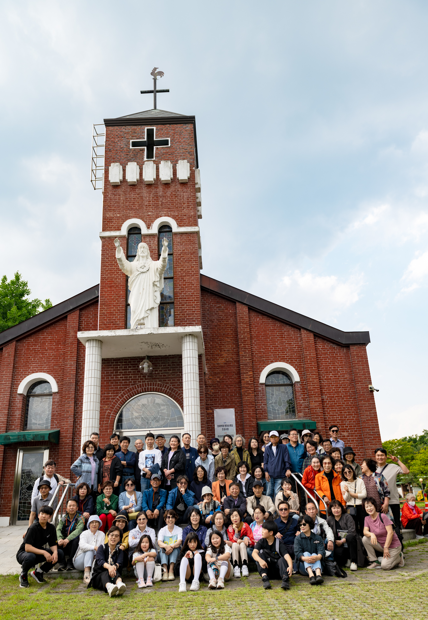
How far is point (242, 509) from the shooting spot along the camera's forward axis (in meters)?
8.24

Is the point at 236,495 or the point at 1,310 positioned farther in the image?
the point at 1,310

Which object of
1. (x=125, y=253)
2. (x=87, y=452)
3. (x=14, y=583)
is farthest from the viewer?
(x=125, y=253)

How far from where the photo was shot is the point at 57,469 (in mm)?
13531

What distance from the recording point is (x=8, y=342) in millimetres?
15031

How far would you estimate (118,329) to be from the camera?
13469 mm

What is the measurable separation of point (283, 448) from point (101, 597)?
164 inches

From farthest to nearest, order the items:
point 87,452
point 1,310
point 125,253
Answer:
point 1,310, point 125,253, point 87,452

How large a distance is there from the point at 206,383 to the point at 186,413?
8.05 feet

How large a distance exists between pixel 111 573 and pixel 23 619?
4.83 ft

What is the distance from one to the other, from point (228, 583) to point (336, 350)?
29.8 ft

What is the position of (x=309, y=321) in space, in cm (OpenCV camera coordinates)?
(294, 37, 1520)

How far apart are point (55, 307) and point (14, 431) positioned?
3850 mm

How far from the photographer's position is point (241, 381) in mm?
14531

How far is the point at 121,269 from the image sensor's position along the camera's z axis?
13.4m

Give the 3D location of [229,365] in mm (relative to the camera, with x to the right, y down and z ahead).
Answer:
(465, 1665, 14828)

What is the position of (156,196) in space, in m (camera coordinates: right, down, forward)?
(-1.78, -3.53, 15.40)

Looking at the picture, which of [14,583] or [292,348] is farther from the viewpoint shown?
[292,348]

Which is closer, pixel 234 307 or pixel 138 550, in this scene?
pixel 138 550

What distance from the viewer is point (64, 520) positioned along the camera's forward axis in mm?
8062

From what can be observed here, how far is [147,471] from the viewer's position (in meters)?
8.77

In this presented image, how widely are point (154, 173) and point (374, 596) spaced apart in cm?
1292

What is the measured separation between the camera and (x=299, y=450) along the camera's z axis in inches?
378
